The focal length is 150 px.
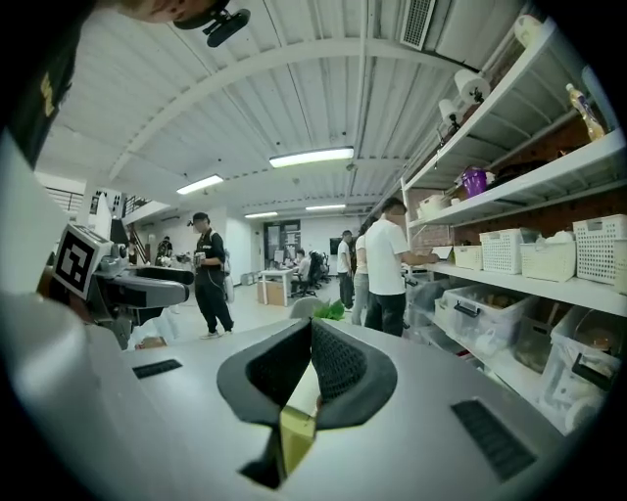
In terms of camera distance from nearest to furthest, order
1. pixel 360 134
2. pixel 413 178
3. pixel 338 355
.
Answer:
pixel 338 355 < pixel 413 178 < pixel 360 134

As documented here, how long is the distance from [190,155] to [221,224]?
109.36 inches

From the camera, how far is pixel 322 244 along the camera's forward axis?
542.1 cm

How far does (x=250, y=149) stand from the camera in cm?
209.8

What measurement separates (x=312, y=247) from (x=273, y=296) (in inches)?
105.56

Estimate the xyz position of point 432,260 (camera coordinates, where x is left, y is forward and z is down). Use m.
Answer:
(-1.001, 1.046, 0.118)

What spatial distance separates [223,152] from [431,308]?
347.5 centimetres

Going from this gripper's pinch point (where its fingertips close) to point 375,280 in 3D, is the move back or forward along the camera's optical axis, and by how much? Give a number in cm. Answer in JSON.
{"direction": "forward", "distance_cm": 109.5}

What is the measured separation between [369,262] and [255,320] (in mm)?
2261

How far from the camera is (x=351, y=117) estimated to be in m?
1.564

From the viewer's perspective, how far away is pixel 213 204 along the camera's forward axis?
433.0 cm

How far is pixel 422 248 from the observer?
214.5cm

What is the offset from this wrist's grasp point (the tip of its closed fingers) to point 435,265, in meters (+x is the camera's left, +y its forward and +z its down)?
(-1.004, 0.898, 0.102)

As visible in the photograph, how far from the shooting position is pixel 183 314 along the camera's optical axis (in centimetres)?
228.9

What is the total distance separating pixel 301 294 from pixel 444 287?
3.253 metres

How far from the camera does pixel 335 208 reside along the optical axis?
5041mm

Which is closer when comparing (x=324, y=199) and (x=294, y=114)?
(x=294, y=114)

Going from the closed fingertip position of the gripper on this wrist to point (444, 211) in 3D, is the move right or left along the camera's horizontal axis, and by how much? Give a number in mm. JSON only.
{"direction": "right", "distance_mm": 964}

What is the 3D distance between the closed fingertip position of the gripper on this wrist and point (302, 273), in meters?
3.404

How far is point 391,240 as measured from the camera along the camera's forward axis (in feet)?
3.675

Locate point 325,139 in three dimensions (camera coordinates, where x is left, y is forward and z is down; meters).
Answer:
(-0.191, 2.013, -1.683)

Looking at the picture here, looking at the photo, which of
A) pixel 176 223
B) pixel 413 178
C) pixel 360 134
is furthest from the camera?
pixel 176 223

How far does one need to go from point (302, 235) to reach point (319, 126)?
3.920m

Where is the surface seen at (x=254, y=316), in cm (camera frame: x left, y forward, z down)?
(113.6, 257.2, 134.1)

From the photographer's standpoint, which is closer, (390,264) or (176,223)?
(390,264)

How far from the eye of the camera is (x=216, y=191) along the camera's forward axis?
3.473m

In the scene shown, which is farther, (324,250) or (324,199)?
(324,250)
